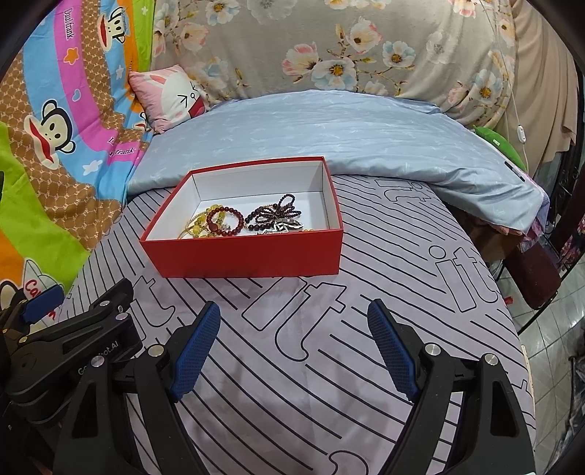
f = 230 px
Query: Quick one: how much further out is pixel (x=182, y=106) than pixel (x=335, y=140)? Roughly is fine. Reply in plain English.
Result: From the camera, pixel (x=182, y=106) is more distant than pixel (x=335, y=140) by 30 cm.
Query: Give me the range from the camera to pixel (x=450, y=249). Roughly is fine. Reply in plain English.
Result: Judging by eye, pixel (x=450, y=249) is 26 cm from the camera.
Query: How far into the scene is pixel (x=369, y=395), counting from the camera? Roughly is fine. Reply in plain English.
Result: Along the camera's viewing axis, pixel (x=369, y=395) is 15 cm out.
